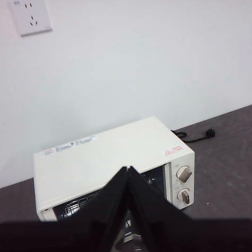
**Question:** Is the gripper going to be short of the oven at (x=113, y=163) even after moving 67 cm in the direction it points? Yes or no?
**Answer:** no

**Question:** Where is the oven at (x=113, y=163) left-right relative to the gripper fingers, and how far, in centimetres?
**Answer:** Should be 3.3 cm left.

